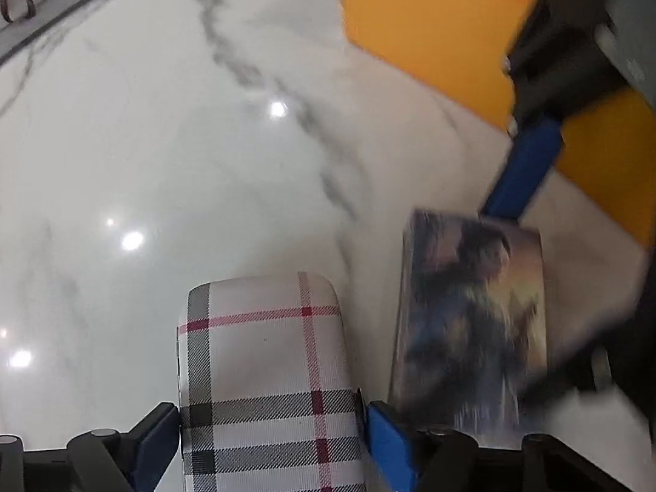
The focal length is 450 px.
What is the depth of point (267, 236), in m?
0.213
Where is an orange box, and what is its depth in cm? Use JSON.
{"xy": [432, 4], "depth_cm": 18.6}
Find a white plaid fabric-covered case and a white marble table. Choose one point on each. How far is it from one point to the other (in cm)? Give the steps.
White plaid fabric-covered case: pixel (269, 386), depth ≈ 14.8 cm
White marble table: pixel (62, 174), depth ≈ 25.5 cm
Difference across the image ≈ 17.1 cm
Depth difference = 25.5 − 14.8 = 10.7 cm
Straight-line distance = √(difference across the image² + depth difference²) = √(17.1² + 10.7²) = 20.2 cm
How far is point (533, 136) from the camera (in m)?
0.139
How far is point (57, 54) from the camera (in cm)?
31.4
